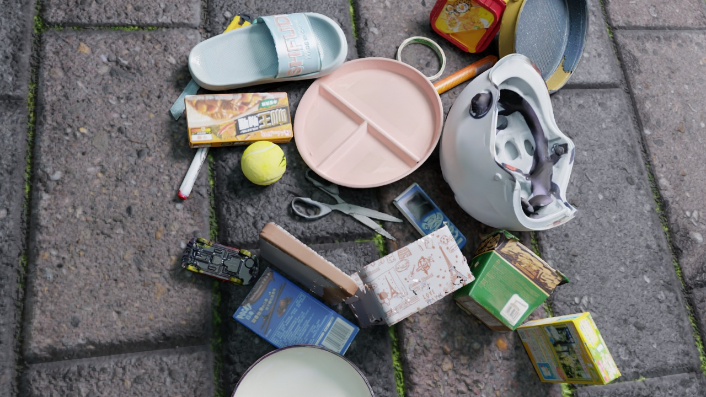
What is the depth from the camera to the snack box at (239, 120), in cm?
76.6
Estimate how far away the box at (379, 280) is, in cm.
66.5
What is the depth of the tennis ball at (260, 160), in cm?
74.6
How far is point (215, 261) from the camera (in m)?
0.696
